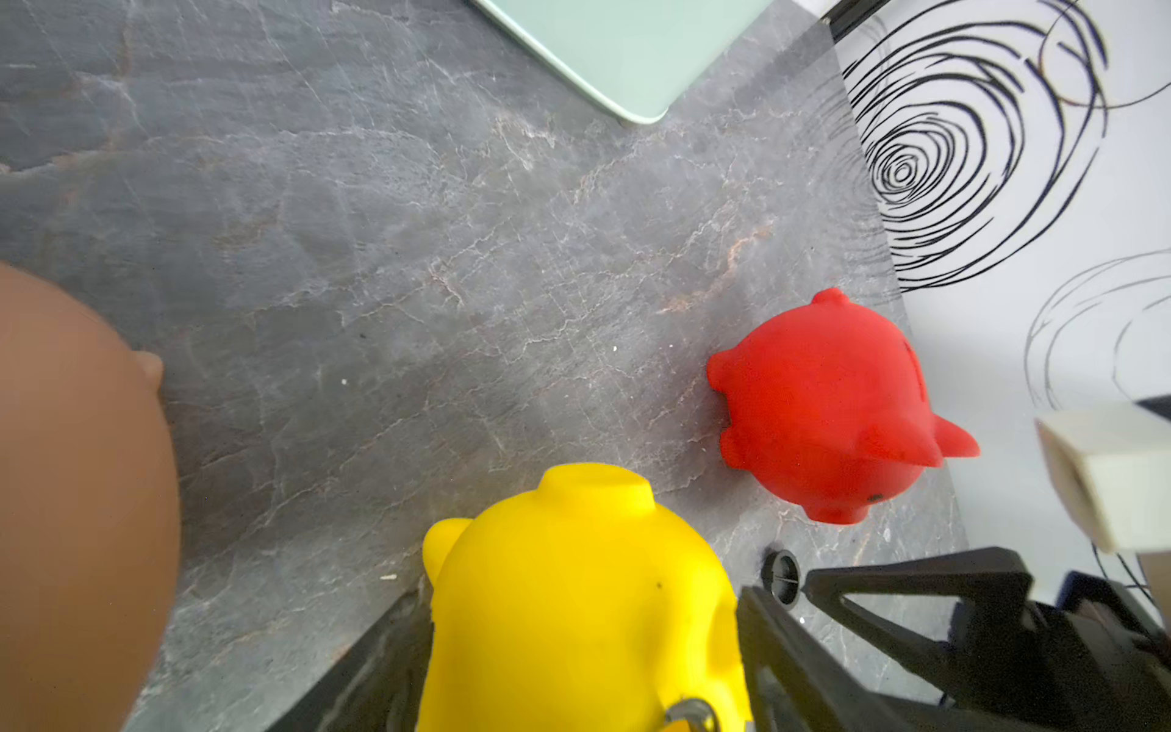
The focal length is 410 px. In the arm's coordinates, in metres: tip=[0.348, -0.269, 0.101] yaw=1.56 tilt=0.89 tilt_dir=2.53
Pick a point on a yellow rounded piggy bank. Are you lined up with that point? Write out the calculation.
Yellow rounded piggy bank: at (583, 603)
Going straight down, the gripper lands at: (582, 601)
Gap right in the picture ≈ 0.000 m
Gap up in the picture ≈ 0.000 m
Picture right, in the arm's axes = (cos(yaw), sin(yaw)) = (cos(1.56), sin(1.56)) = (0.011, 1.000)
Picture up, in the arm's axes = (-sin(yaw), cos(yaw)) = (-1.000, 0.011)
Move = gap right × picture right + gap up × picture up = 0.000 × (0.011, 1.000) + 0.000 × (-1.000, 0.011) = (0.000, 0.000) m
Target = tip + move = (0.348, -0.269) + (0.000, 0.000) = (0.348, -0.269) m
Length of the move = √(0.000² + 0.000²) = 0.000 m
Lined up (within 0.02 m)? 0.000 < 0.02, so yes
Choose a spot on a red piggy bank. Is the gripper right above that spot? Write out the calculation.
Red piggy bank: at (835, 433)
Going straight down, the gripper lands at: (582, 601)
Gap right in the picture ≈ 0.164 m
Gap up in the picture ≈ 0.046 m
Picture right, in the arm's axes = (cos(yaw), sin(yaw)) = (cos(1.56), sin(1.56)) = (0.011, 1.000)
Picture up, in the arm's axes = (-sin(yaw), cos(yaw)) = (-1.000, 0.011)
Move = gap right × picture right + gap up × picture up = 0.164 × (0.011, 1.000) + 0.046 × (-1.000, 0.011) = (-0.044, 0.165) m
Target = tip + move = (0.348, -0.269) + (-0.044, 0.165) = (0.304, -0.104) m
Length of the move = √((-0.044)² + 0.165²) = 0.171 m
Lined up (within 0.02 m)? 0.171 ≥ 0.02, so no
